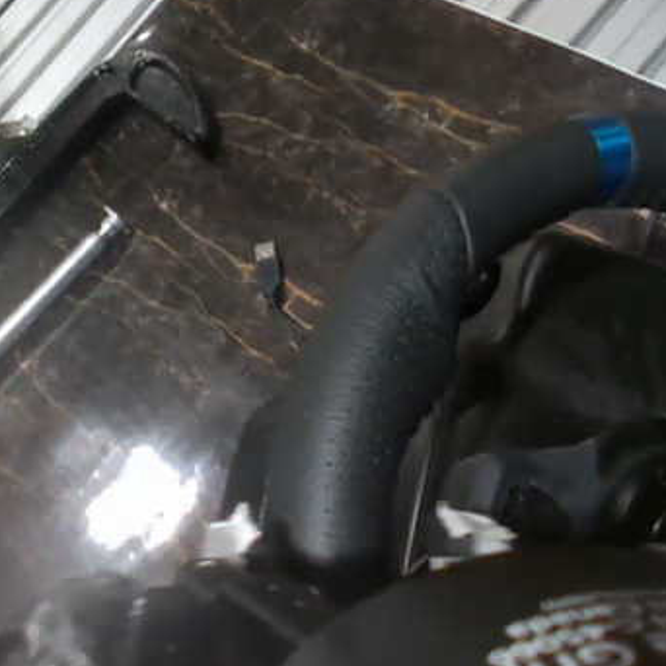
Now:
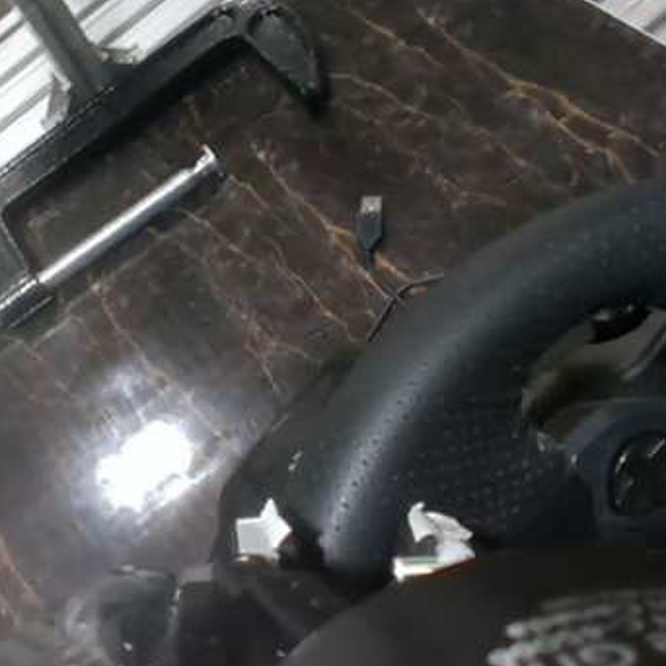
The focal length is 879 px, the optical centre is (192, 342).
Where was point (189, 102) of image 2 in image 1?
[86, 164]
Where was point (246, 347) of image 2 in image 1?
[180, 400]
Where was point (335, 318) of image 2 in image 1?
[261, 355]
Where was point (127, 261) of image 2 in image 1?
[52, 333]
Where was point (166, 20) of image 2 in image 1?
[52, 86]
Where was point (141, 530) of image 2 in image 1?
hidden
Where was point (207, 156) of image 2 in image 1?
[110, 216]
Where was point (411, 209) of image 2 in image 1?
[315, 235]
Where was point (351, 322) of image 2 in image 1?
[277, 357]
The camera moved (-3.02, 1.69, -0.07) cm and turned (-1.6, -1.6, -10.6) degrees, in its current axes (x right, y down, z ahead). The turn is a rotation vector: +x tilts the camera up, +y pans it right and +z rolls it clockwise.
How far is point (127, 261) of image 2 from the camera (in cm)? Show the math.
Match in image 1: (52, 333)
Lens distortion: small
With the camera's turn undone = (52, 333) rotated by (1.6, 1.6, 10.6) degrees = (83, 285)
Disparity in x = 83 - 127 = -44 px
Pixels from centre = 83 - 192 = -109 px
Depth = (focal length * move right - pixels from centre * move ahead) / disparity = (879 * (-3.02) - (-109) * (-0.07)) / (-44) = (-2654.58 - 7.63) / (-44) = -2662.21 / (-44) = 60.5 cm
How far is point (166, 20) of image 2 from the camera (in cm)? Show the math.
Match in image 1: (52, 86)
Lens distortion: small
With the camera's turn undone = (52, 86) rotated by (1.6, 1.6, 10.6) degrees = (128, 41)
Disparity in x = 128 - 166 = -38 px
Pixels from centre = 128 - 192 = -64 px
Depth = (focal length * move right - pixels from centre * move ahead) / disparity = (879 * (-3.02) - (-64) * (-0.07)) / (-38) = (-2654.58 - 4.48) / (-38) = -2659.06 / (-38) = 70.0 cm
